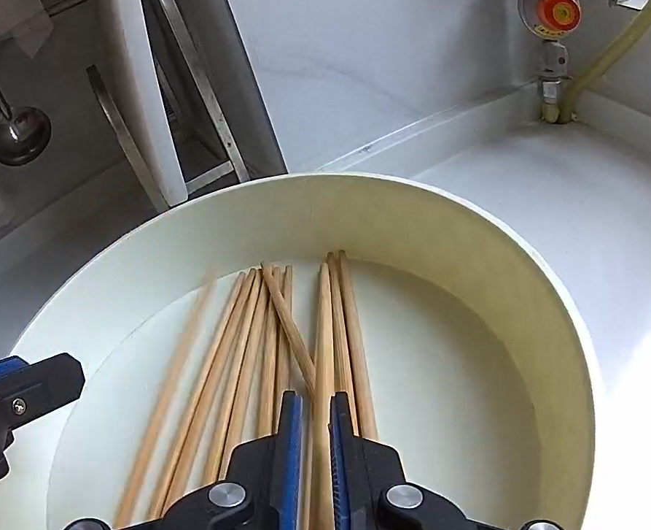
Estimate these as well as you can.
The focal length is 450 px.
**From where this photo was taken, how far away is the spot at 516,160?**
Around 372 mm.

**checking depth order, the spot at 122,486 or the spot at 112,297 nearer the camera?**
The spot at 122,486, by the look of it.

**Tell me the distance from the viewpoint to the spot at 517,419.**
I'd estimate 179 mm.

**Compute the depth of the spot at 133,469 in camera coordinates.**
About 201 mm.

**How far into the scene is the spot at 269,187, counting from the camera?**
269 mm, roughly.

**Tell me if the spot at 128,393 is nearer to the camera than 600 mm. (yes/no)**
yes

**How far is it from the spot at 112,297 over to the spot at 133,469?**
Close to 114 mm.

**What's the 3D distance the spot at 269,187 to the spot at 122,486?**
Around 191 mm.

